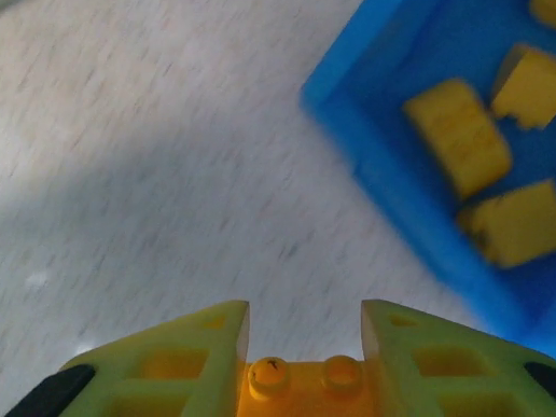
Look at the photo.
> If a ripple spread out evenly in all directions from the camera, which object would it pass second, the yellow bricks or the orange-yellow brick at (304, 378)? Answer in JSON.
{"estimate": "the yellow bricks"}
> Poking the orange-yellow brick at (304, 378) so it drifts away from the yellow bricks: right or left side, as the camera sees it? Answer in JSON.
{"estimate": "right"}
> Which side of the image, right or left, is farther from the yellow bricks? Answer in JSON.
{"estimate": "left"}
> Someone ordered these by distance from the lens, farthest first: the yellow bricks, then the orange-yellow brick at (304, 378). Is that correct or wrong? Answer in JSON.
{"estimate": "correct"}
